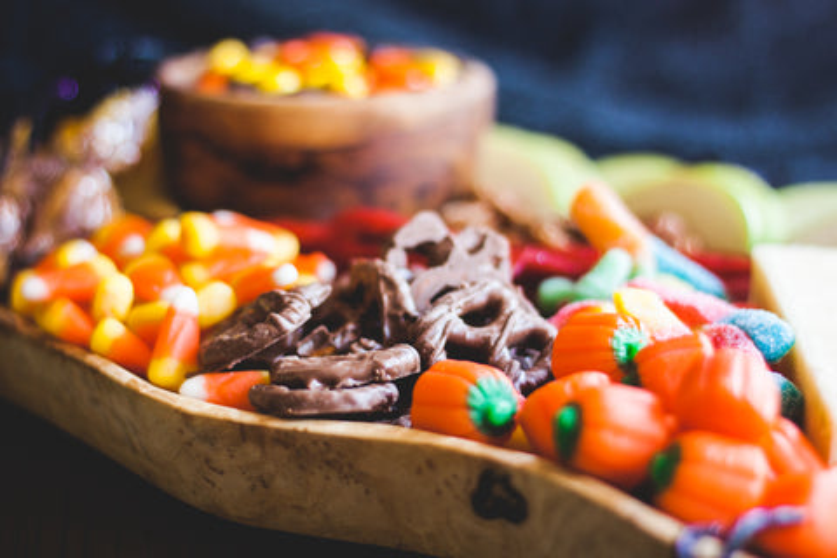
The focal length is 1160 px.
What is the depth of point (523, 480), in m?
0.246
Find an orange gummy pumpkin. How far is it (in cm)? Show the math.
Position in the image: (612, 433)
Opposite edges: (555, 436), (673, 428)
Apparent size = sqrt((673 - 555)^2 + (436 - 428)^2) = 118 px
Actual size: about 2.5 cm
Distance from the camera = focal length * actual size / apparent size = 1160 * 2.5 / 118 = 24.6 cm
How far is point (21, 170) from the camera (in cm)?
40.8
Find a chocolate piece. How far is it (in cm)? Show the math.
Position in the image: (323, 400)
Opposite edges: (250, 400), (396, 400)
Apparent size = 396 - 250 = 146 px
Actual size: about 3.3 cm
Distance from the camera = focal length * actual size / apparent size = 1160 * 3.3 / 146 = 26.2 cm
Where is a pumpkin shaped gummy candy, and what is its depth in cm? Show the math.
Position in the image: (466, 401)
Opposite edges: (414, 393), (517, 410)
Apparent size = sqrt((517 - 414)^2 + (410 - 393)^2) = 104 px
Actual size: about 2.3 cm
Distance from the camera = focal length * actual size / apparent size = 1160 * 2.3 / 104 = 25.7 cm
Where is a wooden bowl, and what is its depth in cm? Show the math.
Position in the image: (319, 143)
Opposite edges: (163, 147), (476, 140)
Apparent size = sqrt((476 - 163)^2 + (147 - 140)^2) = 313 px
Actual size: about 11.0 cm
Distance from the camera = focal length * actual size / apparent size = 1160 * 11.0 / 313 = 40.8 cm
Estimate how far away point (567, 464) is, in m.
0.245
